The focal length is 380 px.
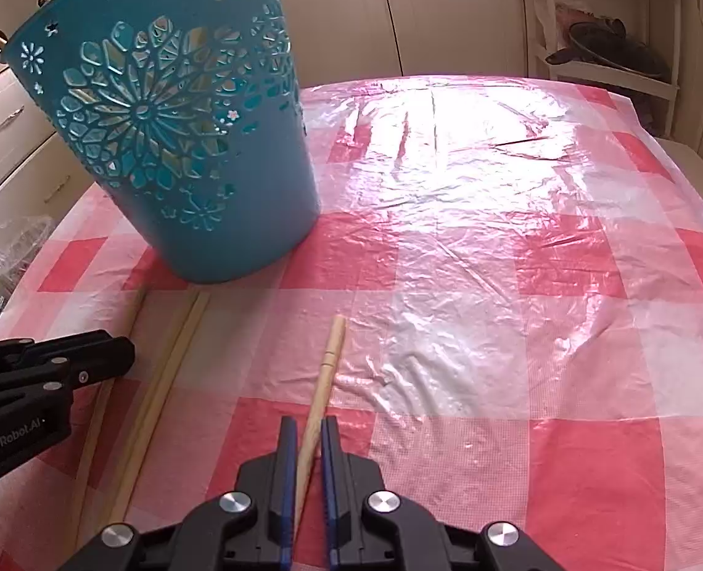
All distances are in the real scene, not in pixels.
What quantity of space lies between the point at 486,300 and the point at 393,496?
0.099 m

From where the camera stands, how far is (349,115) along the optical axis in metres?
0.298

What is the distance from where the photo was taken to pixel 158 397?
0.146m

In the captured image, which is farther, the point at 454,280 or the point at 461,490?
the point at 454,280

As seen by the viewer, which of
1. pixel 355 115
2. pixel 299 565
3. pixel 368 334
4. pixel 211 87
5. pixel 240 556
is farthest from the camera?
pixel 355 115

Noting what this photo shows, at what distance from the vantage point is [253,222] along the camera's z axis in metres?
0.170

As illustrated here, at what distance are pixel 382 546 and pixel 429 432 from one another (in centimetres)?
5.9

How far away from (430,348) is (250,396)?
0.238 ft

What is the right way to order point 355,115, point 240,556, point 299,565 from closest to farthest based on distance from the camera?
point 240,556 < point 299,565 < point 355,115

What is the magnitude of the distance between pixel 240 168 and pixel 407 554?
14.6cm

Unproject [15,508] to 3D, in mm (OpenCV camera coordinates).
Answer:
(-169, 107, 109)

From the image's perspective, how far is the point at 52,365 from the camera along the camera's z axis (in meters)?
0.107

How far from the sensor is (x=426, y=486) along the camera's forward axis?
0.106 metres

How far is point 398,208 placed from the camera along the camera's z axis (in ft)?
0.666

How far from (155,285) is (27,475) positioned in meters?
0.133

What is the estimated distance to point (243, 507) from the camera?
0.068 meters

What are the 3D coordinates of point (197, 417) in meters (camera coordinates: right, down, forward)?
(-0.062, 0.053, 0.137)

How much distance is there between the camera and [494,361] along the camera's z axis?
0.133 m

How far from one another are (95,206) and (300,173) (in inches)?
9.33

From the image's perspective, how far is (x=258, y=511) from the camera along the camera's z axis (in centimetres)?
7.0

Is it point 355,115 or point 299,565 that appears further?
point 355,115

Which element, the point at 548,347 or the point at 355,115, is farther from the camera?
the point at 355,115

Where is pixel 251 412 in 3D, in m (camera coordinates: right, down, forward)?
(-0.038, 0.048, 0.135)
